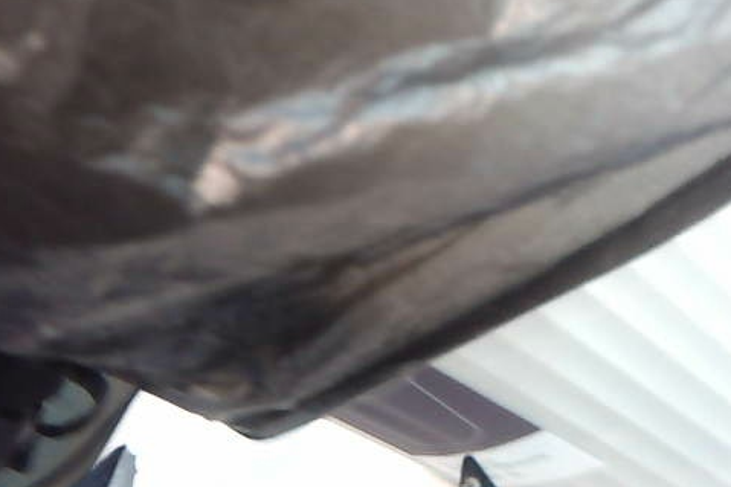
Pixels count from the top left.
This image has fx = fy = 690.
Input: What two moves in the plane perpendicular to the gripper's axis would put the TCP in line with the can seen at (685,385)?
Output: You'd move 7.9 centimetres right and 3.5 centimetres down.
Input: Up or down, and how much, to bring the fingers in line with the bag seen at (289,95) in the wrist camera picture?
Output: Approximately 5.3 centimetres up.
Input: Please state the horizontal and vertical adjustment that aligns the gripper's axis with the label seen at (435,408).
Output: It's 2.5 centimetres right and 4.0 centimetres down.
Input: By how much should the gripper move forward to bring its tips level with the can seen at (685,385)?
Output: Roughly 4.6 centimetres ahead of the tips.
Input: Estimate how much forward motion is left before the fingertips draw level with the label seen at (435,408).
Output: About 4.3 centimetres along the axis.
